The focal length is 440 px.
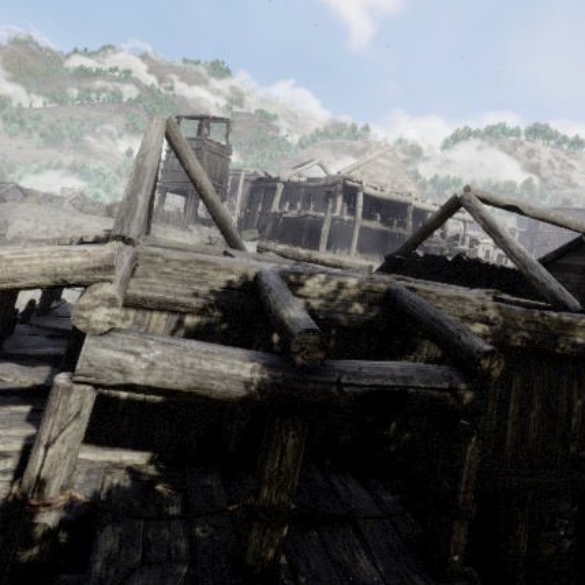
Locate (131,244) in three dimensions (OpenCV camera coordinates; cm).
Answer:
(-255, -79, 676)

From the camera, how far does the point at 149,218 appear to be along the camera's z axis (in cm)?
1384

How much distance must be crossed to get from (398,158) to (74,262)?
31410 mm

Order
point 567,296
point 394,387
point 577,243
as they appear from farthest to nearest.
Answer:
point 577,243 > point 567,296 > point 394,387

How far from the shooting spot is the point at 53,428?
13.7 ft

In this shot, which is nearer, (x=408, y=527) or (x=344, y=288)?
(x=408, y=527)

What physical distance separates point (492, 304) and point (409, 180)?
1067 inches

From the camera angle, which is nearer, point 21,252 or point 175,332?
point 21,252

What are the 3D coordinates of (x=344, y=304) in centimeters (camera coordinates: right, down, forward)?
(83, 15, 726)

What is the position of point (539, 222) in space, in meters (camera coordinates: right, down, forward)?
(30.82, -9.07, 55.23)

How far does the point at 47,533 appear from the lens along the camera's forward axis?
429cm

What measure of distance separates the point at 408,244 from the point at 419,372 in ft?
36.0

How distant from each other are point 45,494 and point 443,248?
32.1 m

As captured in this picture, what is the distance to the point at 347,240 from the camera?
3026 cm

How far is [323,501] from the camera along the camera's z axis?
635 centimetres

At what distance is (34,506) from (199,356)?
1924mm

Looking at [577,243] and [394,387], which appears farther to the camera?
[577,243]

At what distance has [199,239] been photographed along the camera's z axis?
2460 centimetres

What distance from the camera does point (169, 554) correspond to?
498 cm

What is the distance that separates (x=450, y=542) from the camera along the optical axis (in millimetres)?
5571

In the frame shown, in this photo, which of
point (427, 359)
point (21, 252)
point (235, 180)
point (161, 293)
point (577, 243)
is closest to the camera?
point (21, 252)

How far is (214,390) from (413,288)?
4.37 m

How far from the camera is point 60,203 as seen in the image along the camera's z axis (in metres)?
32.6
